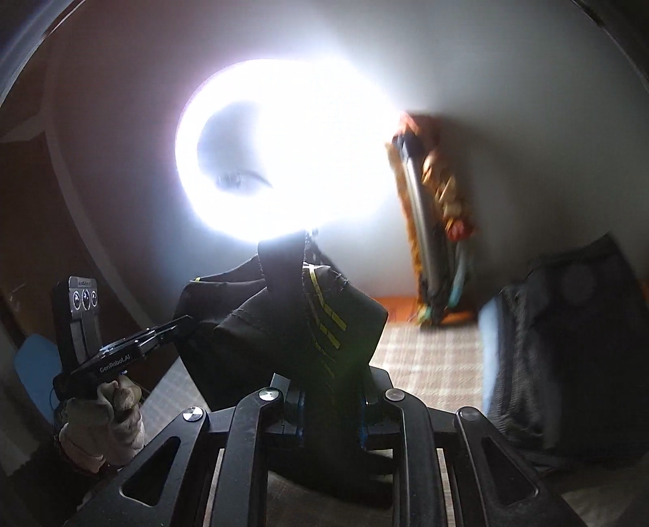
Q: Estimate the distance between the camera and pixel (x=153, y=335). In centimetres, please.
A: Looks like 17.6 cm.
Q: Give me the range from the camera to pixel (x=208, y=136). In centimetres, please.
A: Looks like 33.0 cm.
Q: Determine the additional camera distance of pixel (x=129, y=313) over pixel (x=282, y=135). In centimetres, please.
A: 98.0 cm farther.
Q: Does the camera see pixel (x=419, y=337) at a greater distance than pixel (x=307, y=86)? True or false?
A: True
Q: Tell me the distance from the viewpoint to pixel (x=131, y=265). In centimetres, please.
A: Looks like 88.4 cm.
